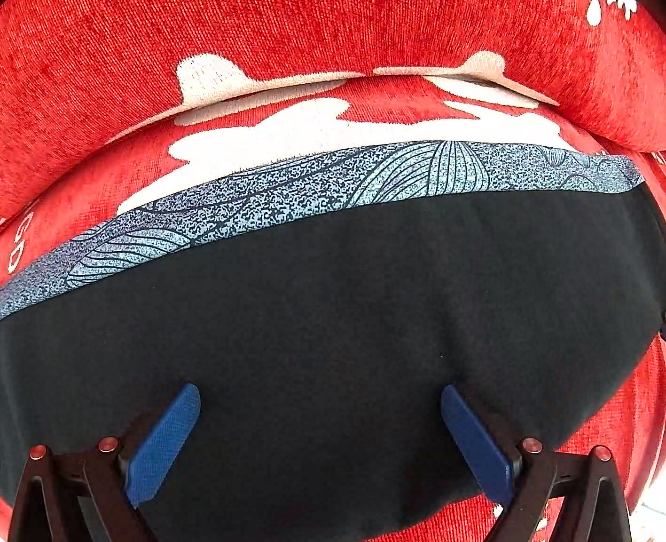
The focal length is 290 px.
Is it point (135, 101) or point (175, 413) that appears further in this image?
point (135, 101)

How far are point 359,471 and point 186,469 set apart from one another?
0.268 ft

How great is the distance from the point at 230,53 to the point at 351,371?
18.8cm

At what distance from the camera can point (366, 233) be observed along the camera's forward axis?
0.483 feet

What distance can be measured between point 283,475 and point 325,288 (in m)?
0.088

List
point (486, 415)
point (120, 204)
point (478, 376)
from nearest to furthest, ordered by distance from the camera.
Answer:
point (486, 415), point (478, 376), point (120, 204)

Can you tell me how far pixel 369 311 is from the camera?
13.0 centimetres

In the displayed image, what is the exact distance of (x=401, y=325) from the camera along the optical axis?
12.7 cm

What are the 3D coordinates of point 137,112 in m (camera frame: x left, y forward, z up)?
(0.132, 0.144, 0.114)

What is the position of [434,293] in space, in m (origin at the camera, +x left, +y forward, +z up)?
(-0.048, 0.131, -0.010)

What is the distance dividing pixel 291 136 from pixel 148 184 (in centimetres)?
10.1

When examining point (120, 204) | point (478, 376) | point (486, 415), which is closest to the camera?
point (486, 415)

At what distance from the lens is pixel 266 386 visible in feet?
0.390

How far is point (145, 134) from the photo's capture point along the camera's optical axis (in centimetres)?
17.2

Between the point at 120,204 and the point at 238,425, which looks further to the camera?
the point at 120,204

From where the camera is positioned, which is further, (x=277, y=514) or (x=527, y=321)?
(x=527, y=321)

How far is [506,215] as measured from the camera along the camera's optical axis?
15.1cm

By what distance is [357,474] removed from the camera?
99 mm

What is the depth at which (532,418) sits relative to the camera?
10.0 cm

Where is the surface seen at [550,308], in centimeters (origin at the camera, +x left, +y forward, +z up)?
(-12.0, 12.6, -1.7)

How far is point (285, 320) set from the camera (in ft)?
0.430

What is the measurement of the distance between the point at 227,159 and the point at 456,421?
0.183m

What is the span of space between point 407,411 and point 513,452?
0.056m
